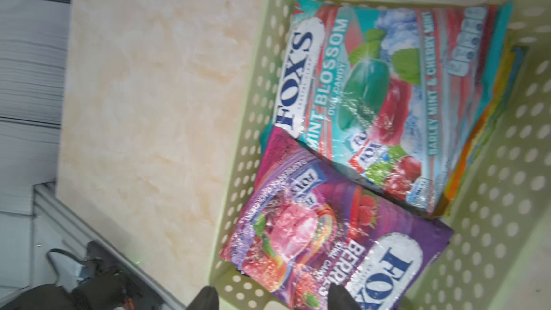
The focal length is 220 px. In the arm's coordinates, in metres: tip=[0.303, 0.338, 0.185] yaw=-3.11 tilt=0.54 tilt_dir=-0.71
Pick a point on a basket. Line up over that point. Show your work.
Basket: at (524, 172)
Spot straight below the gripper: (322, 218)
Gap right in the picture ≈ 0.130 m
Gap up in the picture ≈ 0.042 m
Picture right, in the arm's axes = (cos(yaw), sin(yaw)) = (cos(-3.11), sin(-3.11)) = (-1.000, -0.032)
Picture up, in the arm's axes = (-sin(yaw), cos(yaw)) = (0.032, -1.000)
Move = gap right * picture right + gap up * picture up = 0.130 * (-1.000, -0.032) + 0.042 * (0.032, -1.000) = (-0.129, -0.046) m
Goal = tip + move = (0.303, 0.338) + (-0.129, -0.046) = (0.174, 0.292) m
Distance to move = sqrt((-0.129)^2 + (-0.046)^2) = 0.137 m
Lined up before the move (within 0.02 m)? 0.137 >= 0.02, so no
